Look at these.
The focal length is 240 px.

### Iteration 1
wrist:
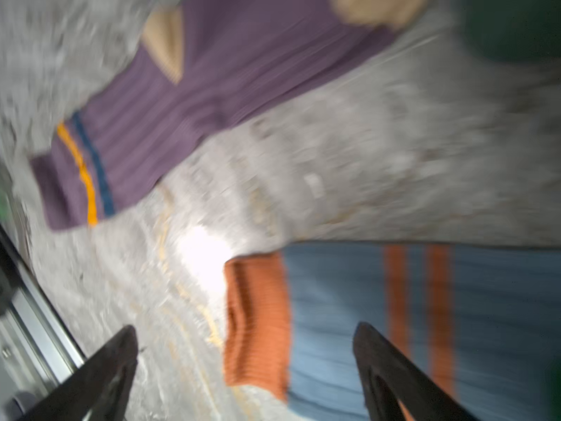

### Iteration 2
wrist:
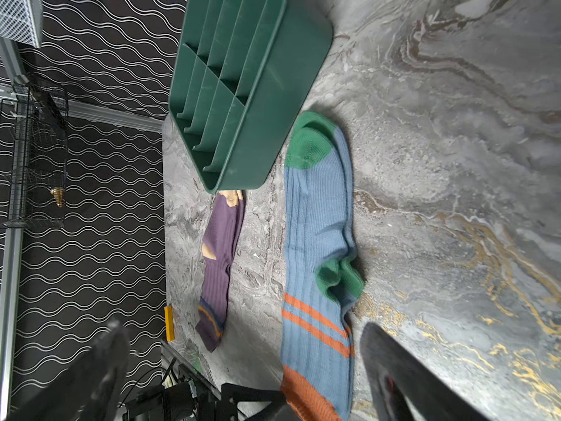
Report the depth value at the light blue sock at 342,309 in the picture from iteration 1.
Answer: 6.0 inches
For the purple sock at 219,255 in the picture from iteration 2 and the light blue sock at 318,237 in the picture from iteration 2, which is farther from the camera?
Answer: The purple sock
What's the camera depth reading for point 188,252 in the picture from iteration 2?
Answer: 23.7 inches
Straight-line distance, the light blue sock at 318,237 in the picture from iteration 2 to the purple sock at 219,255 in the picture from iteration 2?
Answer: 9.5 inches
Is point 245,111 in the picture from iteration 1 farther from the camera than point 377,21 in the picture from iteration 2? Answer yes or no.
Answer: No
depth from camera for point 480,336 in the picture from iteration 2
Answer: 7.1 inches
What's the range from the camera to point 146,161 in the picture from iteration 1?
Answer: 6.9 inches
